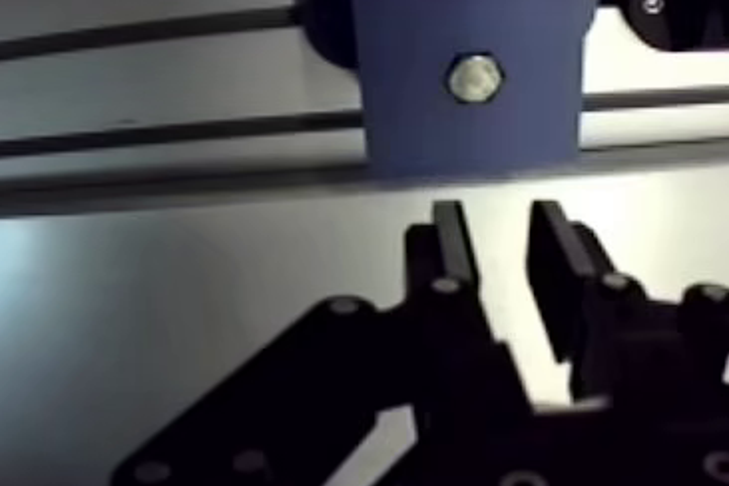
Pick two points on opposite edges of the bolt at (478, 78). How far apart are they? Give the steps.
True span ≈ 1.8 cm
Edge pixels: (447, 78), (502, 78)
Span in pixels = 502 − 447 = 55 px
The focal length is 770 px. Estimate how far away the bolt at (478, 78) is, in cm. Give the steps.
Depth = focal length × true span / span in pixels = 770 × 1.8 / 55 = 25.2 cm
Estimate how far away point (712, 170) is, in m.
0.34
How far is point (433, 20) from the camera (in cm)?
23.6
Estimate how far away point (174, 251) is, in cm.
35.5
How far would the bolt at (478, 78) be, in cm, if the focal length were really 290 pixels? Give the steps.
Depth = focal length × true span / span in pixels = 290 × 1.8 / 55 = 9.5 cm
